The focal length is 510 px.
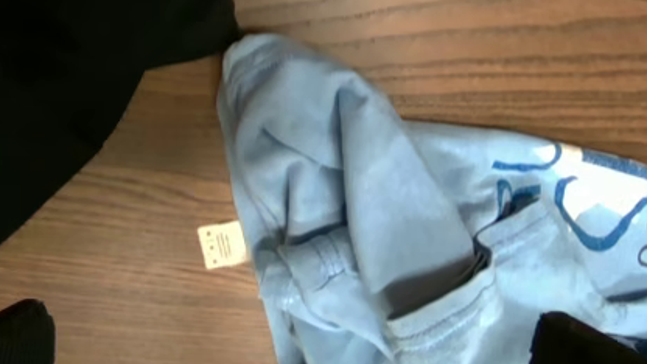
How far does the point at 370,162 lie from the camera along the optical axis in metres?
0.22

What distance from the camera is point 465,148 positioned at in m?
0.26

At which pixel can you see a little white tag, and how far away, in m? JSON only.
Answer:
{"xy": [220, 243], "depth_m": 0.270}

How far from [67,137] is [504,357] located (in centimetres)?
23.2

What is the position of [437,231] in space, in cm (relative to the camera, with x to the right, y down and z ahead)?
(5.1, 2.2, 23.2)

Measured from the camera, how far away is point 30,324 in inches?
3.41

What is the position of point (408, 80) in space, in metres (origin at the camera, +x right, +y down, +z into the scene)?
(0.041, -0.050, 0.249)

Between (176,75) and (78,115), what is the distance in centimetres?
4.7

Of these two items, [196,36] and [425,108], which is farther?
[425,108]

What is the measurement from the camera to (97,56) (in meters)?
0.20

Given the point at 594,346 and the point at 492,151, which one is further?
the point at 492,151

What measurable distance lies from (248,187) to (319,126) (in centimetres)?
4.5

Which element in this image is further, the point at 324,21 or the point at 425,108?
the point at 425,108

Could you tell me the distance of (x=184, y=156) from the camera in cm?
24.6

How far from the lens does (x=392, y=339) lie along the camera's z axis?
8.85 inches

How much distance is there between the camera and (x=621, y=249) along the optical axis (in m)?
0.30

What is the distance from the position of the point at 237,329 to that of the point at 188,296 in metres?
0.04

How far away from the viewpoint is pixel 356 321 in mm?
244
